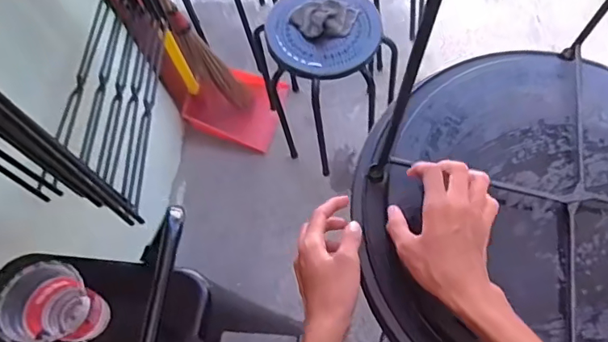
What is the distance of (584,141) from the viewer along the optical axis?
1.845 ft

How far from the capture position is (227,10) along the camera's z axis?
6.210ft

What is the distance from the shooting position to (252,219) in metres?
1.496

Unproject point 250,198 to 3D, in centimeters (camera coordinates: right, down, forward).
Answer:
(-15.2, 8.2, 152.1)

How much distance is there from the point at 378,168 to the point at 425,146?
7.0 centimetres

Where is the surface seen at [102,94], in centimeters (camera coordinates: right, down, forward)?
(-36.3, -14.0, 97.1)

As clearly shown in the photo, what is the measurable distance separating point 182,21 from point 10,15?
1.618ft

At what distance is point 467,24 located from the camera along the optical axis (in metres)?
1.782

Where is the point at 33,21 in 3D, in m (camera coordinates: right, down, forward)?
(-0.463, -0.260, 0.933)

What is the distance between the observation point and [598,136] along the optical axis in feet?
1.841

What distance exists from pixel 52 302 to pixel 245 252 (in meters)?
0.834

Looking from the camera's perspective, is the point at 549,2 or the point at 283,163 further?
the point at 549,2

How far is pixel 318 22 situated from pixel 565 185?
80.4cm

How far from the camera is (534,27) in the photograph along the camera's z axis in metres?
1.700

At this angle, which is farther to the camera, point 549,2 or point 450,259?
point 549,2

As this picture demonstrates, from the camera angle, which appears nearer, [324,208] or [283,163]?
[324,208]

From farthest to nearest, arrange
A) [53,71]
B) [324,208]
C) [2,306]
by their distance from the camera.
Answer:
1. [53,71]
2. [2,306]
3. [324,208]

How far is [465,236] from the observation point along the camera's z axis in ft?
1.442

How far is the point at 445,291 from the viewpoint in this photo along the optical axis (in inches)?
16.63

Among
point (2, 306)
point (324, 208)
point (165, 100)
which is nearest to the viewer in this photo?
point (324, 208)

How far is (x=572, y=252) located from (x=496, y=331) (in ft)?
0.592

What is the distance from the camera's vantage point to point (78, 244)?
1122 mm

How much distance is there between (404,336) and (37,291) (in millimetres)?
433
